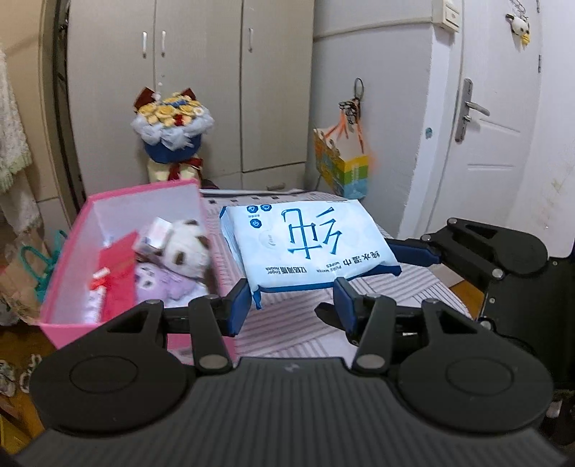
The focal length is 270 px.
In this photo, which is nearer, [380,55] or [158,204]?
[158,204]

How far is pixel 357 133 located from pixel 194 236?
0.78 meters

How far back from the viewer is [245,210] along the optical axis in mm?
186

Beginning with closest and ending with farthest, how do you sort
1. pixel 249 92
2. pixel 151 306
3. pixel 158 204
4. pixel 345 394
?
1. pixel 345 394
2. pixel 151 306
3. pixel 158 204
4. pixel 249 92

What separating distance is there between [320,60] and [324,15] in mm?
239

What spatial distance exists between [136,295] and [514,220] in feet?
5.86

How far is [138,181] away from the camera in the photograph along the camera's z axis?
0.97 m

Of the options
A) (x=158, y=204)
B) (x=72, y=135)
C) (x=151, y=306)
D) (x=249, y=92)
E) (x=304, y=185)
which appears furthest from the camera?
(x=304, y=185)

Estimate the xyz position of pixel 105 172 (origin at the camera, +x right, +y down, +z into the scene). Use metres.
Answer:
(-0.737, -0.196, 0.876)

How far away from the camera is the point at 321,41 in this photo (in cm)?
106.4

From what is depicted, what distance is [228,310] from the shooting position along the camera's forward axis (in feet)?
0.35

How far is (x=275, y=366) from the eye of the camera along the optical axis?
58 millimetres

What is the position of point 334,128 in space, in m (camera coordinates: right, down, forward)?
(0.168, -0.354, 0.975)

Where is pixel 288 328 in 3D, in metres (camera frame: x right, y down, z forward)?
(-0.001, 0.142, 0.336)

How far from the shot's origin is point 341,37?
0.93 meters

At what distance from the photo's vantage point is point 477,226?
160 mm

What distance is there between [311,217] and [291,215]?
0.047 feet

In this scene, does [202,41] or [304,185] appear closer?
[202,41]

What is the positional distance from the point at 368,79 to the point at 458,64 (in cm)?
34.5

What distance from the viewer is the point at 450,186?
0.86 meters

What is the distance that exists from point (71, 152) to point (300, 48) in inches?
44.14

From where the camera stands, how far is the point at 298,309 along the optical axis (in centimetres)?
36.6

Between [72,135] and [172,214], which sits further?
[72,135]
